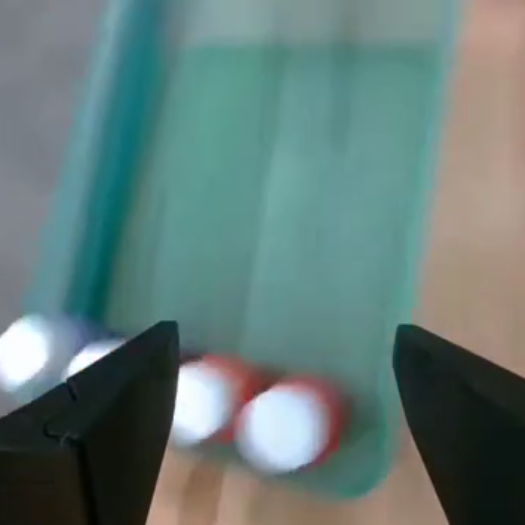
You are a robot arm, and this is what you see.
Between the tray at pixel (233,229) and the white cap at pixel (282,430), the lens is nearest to the white cap.
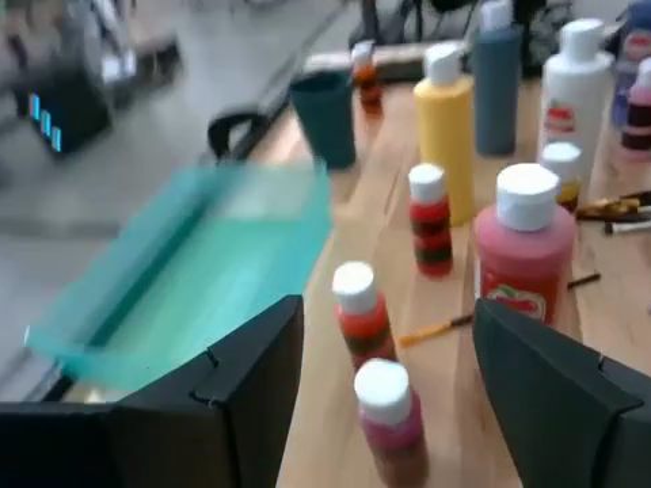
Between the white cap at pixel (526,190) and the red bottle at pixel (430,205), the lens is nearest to the white cap.
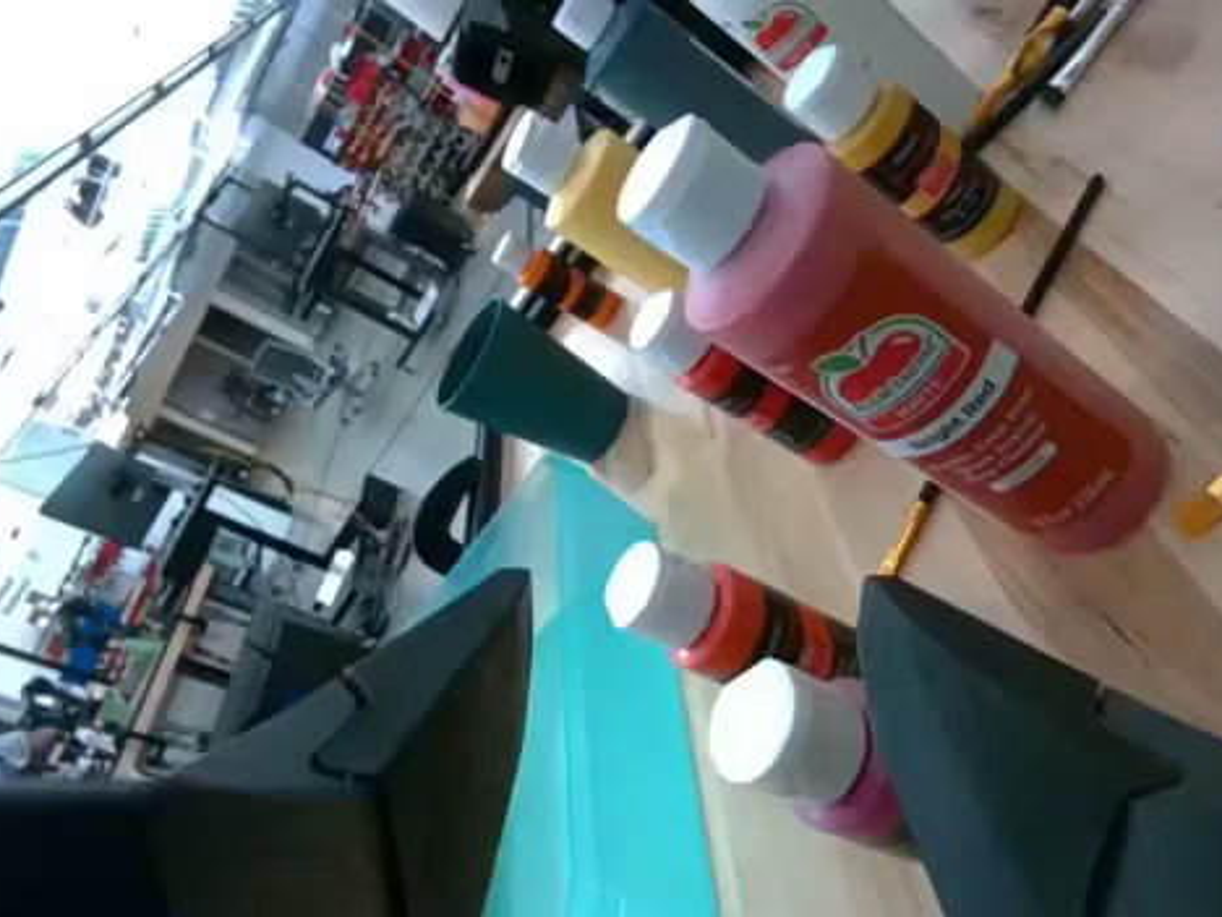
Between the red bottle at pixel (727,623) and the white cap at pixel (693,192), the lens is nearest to the white cap.
